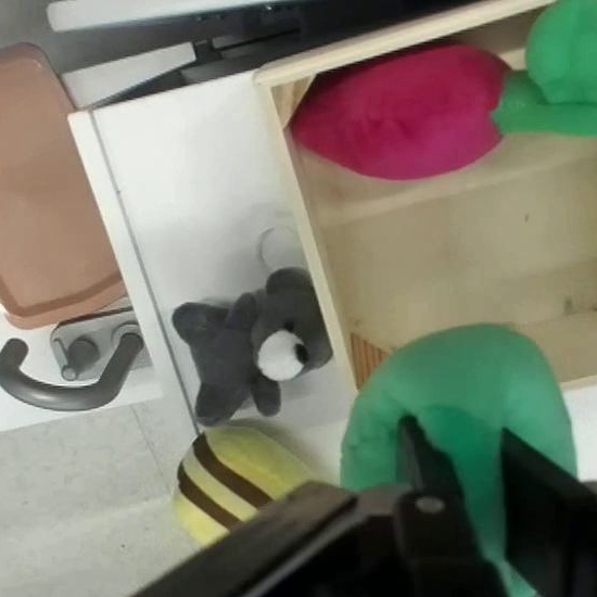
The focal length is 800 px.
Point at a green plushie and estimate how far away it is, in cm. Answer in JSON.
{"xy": [457, 373], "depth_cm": 17.0}
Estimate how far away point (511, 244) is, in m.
0.33
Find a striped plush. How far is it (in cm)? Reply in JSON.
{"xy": [229, 477], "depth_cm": 31.8}
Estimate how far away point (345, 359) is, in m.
0.28
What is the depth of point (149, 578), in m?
1.44
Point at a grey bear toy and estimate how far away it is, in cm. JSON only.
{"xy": [251, 348], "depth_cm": 31.7}
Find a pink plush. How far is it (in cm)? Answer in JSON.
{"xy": [404, 114], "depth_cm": 25.9}
